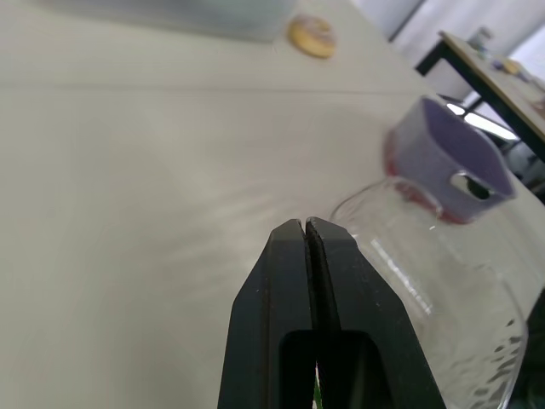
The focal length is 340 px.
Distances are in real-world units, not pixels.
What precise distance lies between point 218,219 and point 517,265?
1.402ft

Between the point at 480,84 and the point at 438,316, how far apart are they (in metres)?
1.246

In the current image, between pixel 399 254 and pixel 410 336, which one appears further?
pixel 399 254

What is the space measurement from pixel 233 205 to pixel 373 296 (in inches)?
8.65

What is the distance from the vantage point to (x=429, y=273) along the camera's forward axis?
1.152 feet

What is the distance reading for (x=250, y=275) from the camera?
0.072 m

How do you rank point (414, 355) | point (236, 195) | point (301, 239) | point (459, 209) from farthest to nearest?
point (459, 209), point (236, 195), point (301, 239), point (414, 355)

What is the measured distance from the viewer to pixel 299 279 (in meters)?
0.066

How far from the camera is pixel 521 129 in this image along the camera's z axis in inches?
47.02

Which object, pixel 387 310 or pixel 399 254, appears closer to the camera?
pixel 387 310

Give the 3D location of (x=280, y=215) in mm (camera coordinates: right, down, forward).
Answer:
(6, 9, 292)

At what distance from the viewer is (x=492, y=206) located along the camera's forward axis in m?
0.409

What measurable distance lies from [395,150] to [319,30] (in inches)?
10.16

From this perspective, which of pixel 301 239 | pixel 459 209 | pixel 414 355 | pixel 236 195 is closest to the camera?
pixel 414 355

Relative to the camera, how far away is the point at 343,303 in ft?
0.201

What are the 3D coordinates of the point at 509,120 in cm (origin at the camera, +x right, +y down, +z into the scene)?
(86.3, -30.9, 121.2)

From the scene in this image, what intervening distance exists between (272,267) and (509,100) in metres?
1.447

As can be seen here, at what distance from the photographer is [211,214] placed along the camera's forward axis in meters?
0.261

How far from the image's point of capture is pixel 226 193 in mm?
282

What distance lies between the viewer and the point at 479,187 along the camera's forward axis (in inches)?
15.25

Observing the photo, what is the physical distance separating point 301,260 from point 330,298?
0.011 meters

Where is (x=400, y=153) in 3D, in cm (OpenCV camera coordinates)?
(15.1, -6.1, 39.9)
